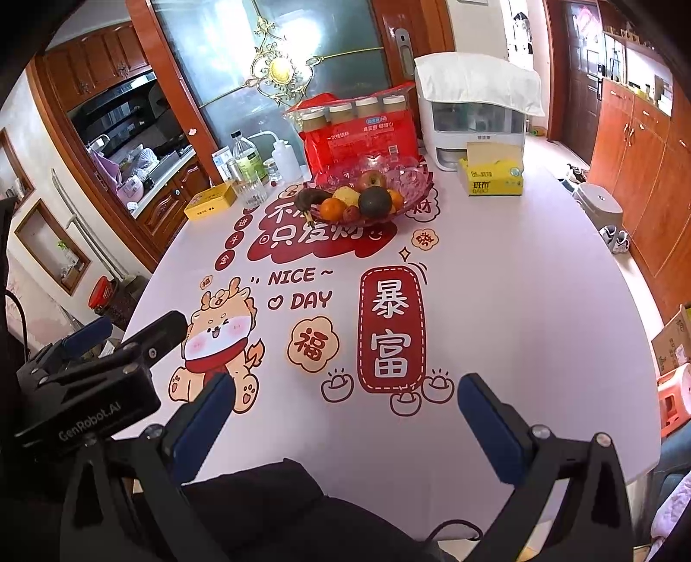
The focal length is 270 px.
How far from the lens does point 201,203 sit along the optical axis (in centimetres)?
71.1

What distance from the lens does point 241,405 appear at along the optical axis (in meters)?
0.349

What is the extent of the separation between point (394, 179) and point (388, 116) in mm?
164

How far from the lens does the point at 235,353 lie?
0.406 metres

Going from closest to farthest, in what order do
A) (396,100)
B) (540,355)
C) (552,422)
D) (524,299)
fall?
(552,422), (540,355), (524,299), (396,100)

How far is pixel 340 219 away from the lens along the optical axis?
457mm

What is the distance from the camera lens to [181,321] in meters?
0.130

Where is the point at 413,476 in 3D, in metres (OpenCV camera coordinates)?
(0.077, 0.207, 0.249)

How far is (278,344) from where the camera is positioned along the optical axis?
39.6cm

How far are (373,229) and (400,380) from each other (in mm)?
298

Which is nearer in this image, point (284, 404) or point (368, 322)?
point (284, 404)

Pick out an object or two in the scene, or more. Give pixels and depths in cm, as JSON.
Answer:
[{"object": "printed cloth", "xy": [496, 281], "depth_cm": 37.0}]

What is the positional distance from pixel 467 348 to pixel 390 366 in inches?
4.21

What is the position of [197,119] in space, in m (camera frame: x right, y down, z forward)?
(-0.491, -0.582, 0.615)

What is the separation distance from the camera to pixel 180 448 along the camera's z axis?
0.213 ft

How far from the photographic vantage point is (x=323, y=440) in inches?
11.75

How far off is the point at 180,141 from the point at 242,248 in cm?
186.9

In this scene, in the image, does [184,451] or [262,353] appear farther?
[262,353]
